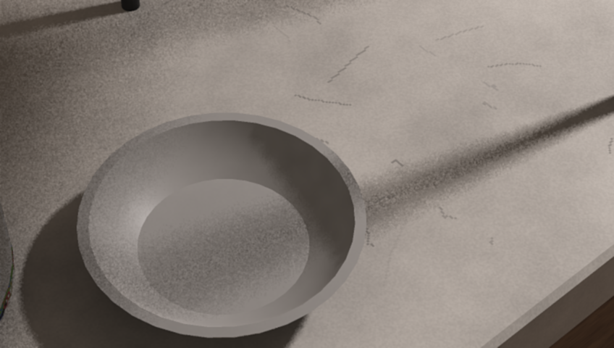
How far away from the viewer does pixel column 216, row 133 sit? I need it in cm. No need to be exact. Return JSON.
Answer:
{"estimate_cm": 34}
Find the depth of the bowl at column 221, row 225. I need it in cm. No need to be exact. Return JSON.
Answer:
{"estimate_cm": 33}
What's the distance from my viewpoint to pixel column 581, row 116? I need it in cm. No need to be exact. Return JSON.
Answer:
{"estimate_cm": 37}
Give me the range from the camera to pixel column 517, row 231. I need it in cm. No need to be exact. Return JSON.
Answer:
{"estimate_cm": 34}
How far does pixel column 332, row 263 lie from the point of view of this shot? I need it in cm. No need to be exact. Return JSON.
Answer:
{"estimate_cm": 32}
